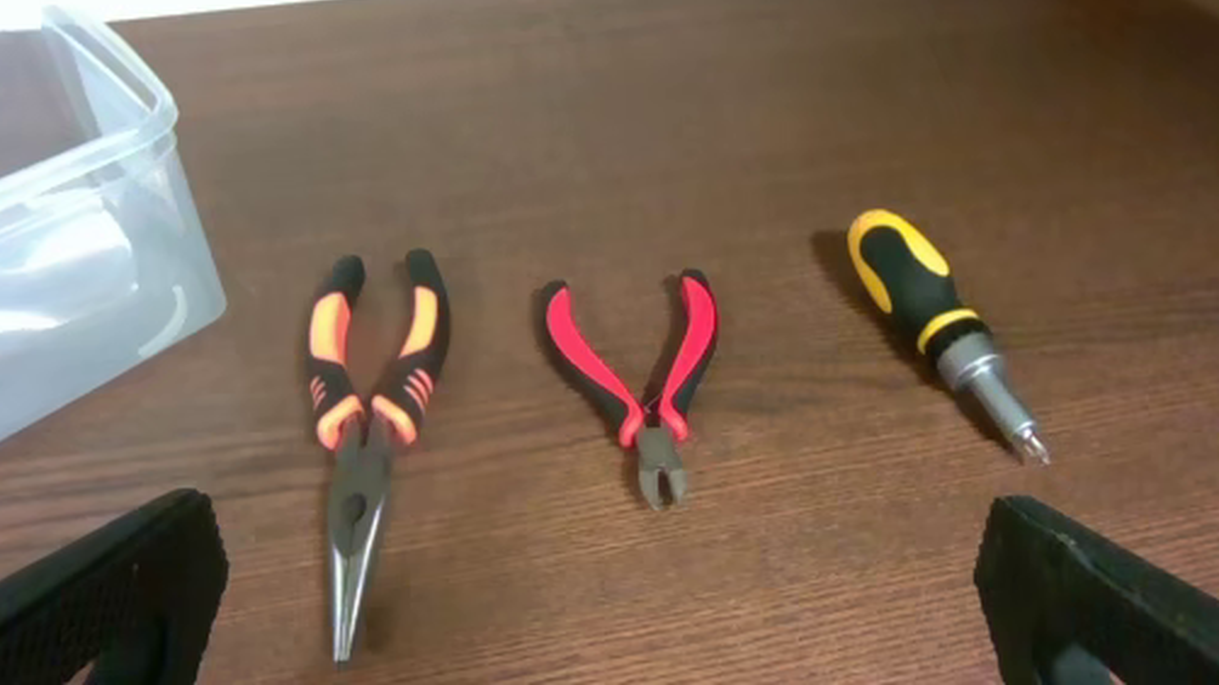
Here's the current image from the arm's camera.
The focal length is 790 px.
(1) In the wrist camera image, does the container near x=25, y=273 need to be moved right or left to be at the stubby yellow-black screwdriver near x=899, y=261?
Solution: right
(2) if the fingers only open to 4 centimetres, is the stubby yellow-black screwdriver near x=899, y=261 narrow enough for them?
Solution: yes
